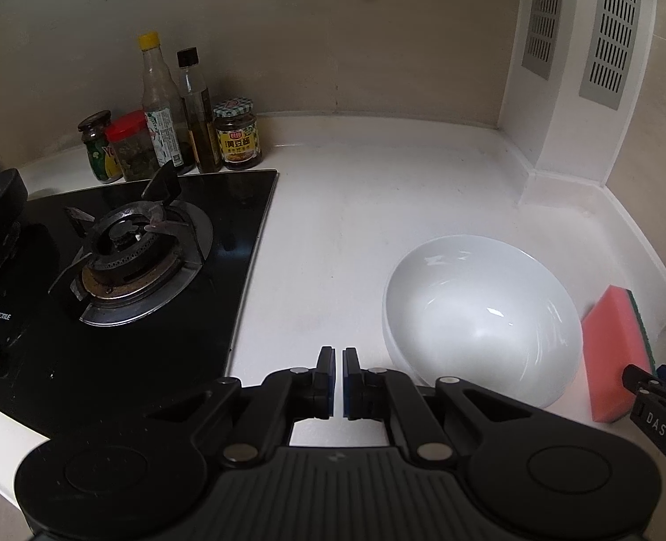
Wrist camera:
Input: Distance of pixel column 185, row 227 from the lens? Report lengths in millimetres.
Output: 289 millimetres.
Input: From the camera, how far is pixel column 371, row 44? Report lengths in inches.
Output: 16.0 inches.
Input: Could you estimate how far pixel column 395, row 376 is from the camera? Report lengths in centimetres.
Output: 9.8 centimetres.
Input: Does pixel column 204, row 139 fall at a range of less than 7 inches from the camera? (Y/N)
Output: N.
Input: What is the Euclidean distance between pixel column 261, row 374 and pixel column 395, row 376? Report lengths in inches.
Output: 7.4 inches.
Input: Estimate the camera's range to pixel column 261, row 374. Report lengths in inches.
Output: 10.2 inches.
